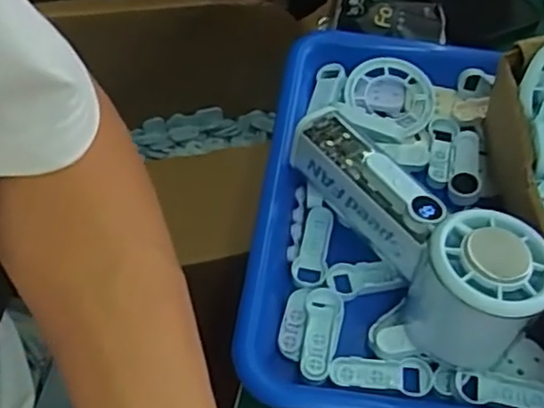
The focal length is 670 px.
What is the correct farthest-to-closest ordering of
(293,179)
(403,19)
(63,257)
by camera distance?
(403,19) → (293,179) → (63,257)

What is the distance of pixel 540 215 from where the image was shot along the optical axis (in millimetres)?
314

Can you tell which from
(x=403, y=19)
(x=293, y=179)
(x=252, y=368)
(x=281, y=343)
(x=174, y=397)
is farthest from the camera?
(x=403, y=19)

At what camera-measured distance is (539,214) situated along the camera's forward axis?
0.314 m

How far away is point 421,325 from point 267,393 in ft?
0.275

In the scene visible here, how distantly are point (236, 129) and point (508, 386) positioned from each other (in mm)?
659

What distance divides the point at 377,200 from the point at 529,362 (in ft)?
0.369

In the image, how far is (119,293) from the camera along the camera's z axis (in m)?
0.251

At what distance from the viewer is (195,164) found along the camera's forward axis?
713 mm

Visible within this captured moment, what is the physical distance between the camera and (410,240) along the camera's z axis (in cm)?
31.8

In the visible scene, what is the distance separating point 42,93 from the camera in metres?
0.237

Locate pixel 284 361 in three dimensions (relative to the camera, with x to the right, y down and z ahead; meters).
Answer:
(0.006, 0.079, 0.337)

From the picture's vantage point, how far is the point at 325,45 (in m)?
0.432

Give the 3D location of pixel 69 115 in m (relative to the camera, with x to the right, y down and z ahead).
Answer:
(-0.074, -0.033, 0.250)

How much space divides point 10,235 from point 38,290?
25mm

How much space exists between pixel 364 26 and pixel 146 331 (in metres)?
0.275

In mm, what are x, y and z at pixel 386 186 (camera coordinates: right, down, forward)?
(56, -8, 325)

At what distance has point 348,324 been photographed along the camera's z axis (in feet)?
1.196

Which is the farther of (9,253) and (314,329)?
(314,329)

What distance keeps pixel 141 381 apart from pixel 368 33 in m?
0.284

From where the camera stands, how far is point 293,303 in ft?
1.149

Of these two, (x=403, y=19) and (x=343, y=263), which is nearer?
(x=343, y=263)

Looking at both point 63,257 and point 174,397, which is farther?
point 63,257
